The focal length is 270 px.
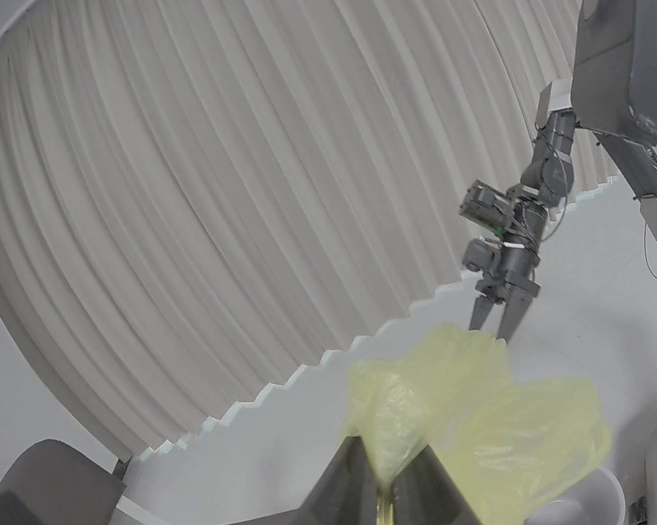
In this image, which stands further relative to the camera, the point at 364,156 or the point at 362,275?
the point at 362,275

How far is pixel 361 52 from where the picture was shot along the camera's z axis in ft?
3.627

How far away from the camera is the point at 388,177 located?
4.276ft

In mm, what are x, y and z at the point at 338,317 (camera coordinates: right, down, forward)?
(52, 300, 1486)

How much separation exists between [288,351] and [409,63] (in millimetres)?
1639

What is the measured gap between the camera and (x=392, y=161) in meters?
1.295

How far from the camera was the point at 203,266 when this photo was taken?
1.309m

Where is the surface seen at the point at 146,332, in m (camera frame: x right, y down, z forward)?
(-0.981, 0.355, 1.322)

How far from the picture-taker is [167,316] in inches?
53.22

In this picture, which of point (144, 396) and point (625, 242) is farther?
point (144, 396)

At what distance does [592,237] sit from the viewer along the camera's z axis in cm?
112.1

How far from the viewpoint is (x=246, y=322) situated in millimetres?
1406

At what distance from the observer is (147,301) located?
1.330 metres

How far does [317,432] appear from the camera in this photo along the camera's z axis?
3.554ft

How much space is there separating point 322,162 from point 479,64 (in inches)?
39.42

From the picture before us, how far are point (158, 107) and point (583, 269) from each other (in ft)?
7.145

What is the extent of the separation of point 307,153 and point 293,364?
1.136m

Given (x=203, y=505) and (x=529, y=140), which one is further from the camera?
(x=529, y=140)

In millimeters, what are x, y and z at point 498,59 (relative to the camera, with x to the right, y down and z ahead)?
(854, -1115, 1083)

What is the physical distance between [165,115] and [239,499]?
1.713 meters

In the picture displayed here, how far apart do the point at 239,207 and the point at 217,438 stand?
4.201 ft
